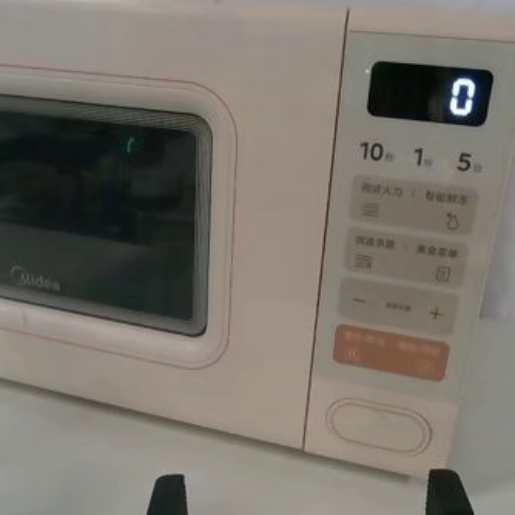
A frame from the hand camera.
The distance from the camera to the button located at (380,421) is thirty-three centimetres.
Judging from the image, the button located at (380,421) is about six centimetres long.
